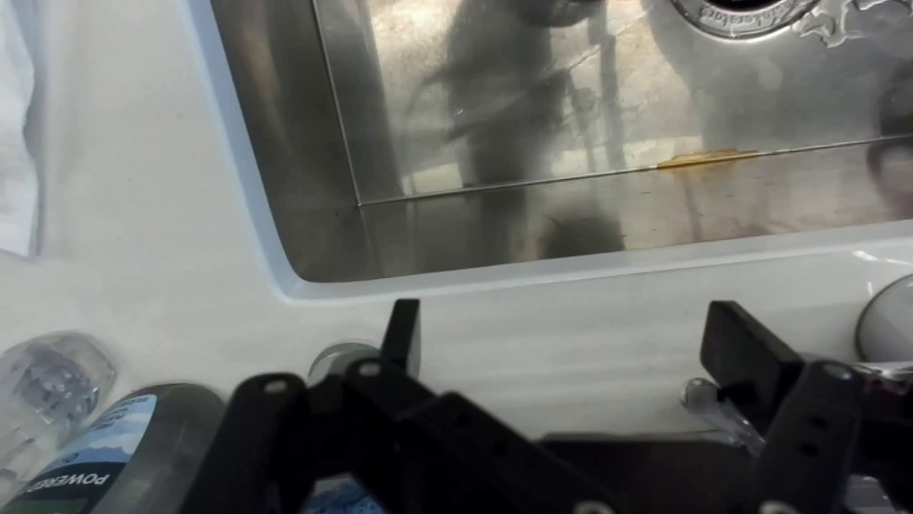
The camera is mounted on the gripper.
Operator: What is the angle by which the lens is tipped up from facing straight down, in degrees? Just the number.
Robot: 22
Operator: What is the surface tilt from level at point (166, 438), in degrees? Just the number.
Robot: 85
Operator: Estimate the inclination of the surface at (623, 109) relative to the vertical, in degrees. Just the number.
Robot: 87
